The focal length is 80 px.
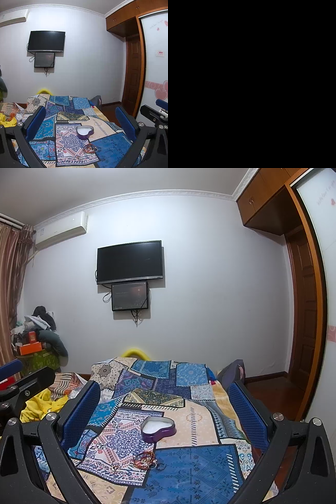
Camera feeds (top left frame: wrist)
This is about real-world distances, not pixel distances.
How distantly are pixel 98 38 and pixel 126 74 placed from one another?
1222mm

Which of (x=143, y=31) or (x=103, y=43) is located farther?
(x=103, y=43)

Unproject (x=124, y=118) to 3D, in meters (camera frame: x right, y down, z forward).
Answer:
(0.051, 0.042, 0.088)

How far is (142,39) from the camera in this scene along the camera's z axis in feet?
3.071

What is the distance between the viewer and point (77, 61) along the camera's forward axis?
65.78 inches

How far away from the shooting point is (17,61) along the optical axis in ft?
3.932

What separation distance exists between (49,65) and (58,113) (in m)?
1.074

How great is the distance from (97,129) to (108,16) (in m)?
2.431

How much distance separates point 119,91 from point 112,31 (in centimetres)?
169.7

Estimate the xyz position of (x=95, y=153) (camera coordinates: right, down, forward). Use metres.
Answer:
(0.052, 0.297, 0.259)

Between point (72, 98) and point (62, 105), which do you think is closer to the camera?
point (62, 105)

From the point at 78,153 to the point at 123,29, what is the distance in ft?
7.539

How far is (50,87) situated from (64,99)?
2.227 ft

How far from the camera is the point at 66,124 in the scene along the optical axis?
49.2cm

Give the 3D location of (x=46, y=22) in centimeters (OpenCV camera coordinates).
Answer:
(-76.9, -130.5, 125.7)

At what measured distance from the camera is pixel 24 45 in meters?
1.192

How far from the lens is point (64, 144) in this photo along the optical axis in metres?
0.308

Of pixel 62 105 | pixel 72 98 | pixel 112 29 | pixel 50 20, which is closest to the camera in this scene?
pixel 62 105

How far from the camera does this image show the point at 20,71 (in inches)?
49.51

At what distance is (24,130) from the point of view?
2.31 inches

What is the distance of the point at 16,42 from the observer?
1.097 meters

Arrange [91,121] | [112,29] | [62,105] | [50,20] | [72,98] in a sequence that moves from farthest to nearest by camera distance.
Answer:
[112,29] > [50,20] > [72,98] > [62,105] > [91,121]

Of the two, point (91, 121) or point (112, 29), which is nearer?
point (91, 121)
